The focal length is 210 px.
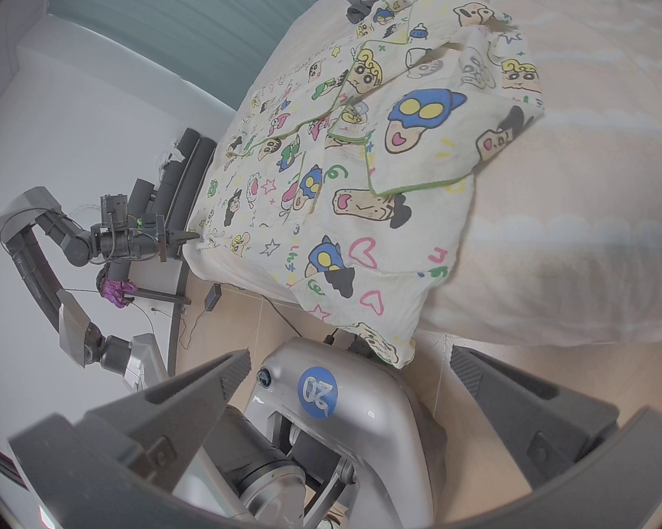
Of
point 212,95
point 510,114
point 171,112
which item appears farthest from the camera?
point 212,95

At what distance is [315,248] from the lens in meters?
0.188

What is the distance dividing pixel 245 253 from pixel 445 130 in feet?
0.886

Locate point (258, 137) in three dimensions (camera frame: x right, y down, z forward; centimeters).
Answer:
(-14.2, -23.9, 35.6)

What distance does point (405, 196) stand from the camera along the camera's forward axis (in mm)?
116

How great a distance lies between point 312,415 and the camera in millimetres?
358

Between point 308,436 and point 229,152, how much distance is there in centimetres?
65.1

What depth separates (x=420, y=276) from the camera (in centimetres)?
12.2

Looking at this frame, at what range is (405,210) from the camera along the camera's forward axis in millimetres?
118

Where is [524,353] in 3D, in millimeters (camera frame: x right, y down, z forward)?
(439, 215, 361)

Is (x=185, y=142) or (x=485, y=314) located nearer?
(x=485, y=314)

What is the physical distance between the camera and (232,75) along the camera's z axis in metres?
1.442

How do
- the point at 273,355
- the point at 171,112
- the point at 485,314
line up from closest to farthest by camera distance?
1. the point at 485,314
2. the point at 273,355
3. the point at 171,112

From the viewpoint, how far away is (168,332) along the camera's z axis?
6.026ft

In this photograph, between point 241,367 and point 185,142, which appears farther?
point 185,142

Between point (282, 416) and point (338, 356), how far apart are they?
25.8cm

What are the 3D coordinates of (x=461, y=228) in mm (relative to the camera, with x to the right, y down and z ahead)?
(76, -20, 110)

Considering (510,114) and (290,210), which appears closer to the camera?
(510,114)

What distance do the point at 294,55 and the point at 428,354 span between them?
0.909 m

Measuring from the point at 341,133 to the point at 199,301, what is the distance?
1882 mm

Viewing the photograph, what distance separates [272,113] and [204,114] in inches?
82.82

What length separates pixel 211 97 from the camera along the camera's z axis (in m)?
1.648

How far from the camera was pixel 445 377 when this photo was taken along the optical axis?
1.461 ft
